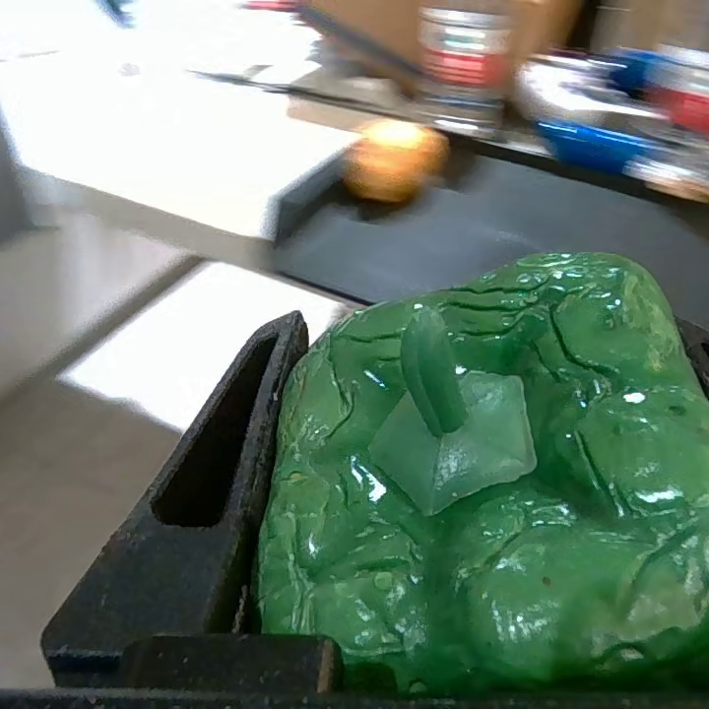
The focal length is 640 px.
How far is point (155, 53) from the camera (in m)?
0.81
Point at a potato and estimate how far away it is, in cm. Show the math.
Location: (393, 158)
Edges: (387, 204), (404, 121)
Size in the image = √((404 − 387)² + (204 − 121)²) = 85 px
Physical size ≈ 7.7 cm
Depth = focal length × physical size ÷ size in the image = 640 × 7.7 ÷ 85 = 58.0 cm
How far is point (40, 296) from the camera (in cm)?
134.6
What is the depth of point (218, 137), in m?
0.67
